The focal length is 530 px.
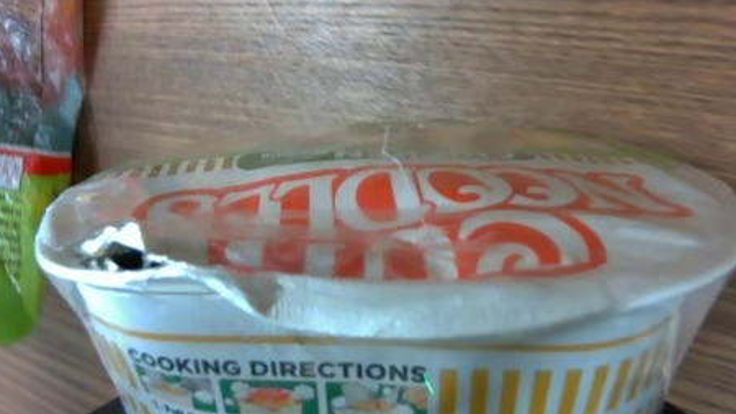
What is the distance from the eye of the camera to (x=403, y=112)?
135 mm

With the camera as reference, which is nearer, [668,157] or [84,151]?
[668,157]

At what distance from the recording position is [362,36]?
0.14 meters

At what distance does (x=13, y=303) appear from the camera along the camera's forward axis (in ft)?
0.67

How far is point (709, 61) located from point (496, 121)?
4.4 cm

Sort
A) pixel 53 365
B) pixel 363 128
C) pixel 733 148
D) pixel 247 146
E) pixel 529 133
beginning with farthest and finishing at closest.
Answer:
pixel 53 365
pixel 247 146
pixel 363 128
pixel 529 133
pixel 733 148

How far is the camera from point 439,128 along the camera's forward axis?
0.431ft

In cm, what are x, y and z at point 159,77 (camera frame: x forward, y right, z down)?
(17.9, -6.9, -4.3)

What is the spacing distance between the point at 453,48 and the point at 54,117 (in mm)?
149

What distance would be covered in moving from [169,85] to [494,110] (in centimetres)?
11.0

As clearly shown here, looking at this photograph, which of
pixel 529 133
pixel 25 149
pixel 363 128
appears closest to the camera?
pixel 529 133

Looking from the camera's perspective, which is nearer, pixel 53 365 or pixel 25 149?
pixel 25 149

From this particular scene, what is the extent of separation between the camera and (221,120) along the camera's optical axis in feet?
0.55

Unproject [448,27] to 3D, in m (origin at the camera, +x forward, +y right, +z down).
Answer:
(0.126, 0.019, -0.043)

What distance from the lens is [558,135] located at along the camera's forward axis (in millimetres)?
117

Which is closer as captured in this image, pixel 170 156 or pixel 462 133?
pixel 462 133

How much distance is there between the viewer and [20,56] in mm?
186

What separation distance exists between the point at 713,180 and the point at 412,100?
69 millimetres

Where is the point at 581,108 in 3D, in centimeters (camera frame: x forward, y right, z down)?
(11.3, 4.7, -2.1)

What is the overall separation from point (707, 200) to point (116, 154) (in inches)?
7.31

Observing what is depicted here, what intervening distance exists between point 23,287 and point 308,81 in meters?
0.14

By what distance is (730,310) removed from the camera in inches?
4.11

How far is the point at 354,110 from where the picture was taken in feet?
0.47
